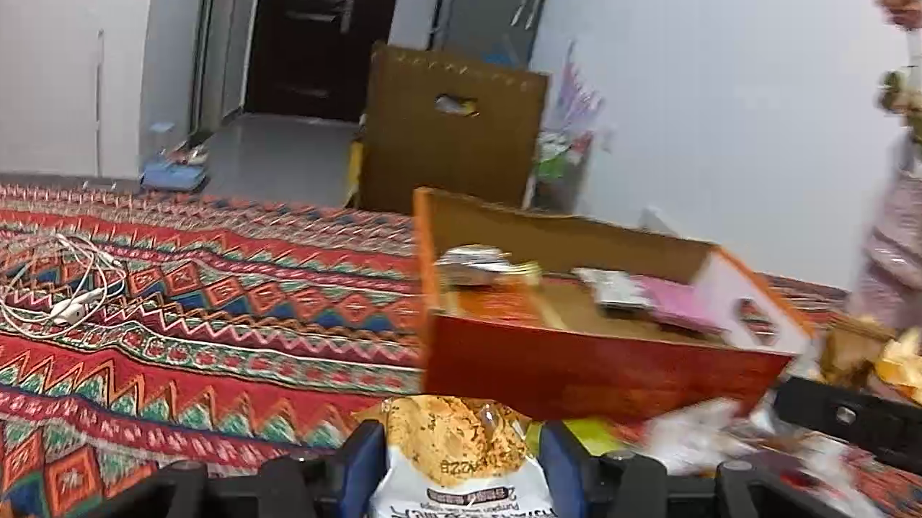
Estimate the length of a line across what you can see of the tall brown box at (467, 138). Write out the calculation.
Real size ~ 36.5 cm
Endpoints: (366, 126), (534, 147)
Size in the image = sqrt((534 - 366)**2 + (147 - 126)**2) = 169 px
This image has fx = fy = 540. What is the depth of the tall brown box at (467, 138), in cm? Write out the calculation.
Distance = focal length * real size / size in the image = 540 * 36.5 / 169 = 116.6 cm
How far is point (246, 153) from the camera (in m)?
3.19
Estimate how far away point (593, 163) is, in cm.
192.9
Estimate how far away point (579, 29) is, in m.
2.14
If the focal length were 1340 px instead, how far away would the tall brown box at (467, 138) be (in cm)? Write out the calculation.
Distance = focal length * real size / size in the image = 1340 * 36.5 / 169 = 289.4 cm
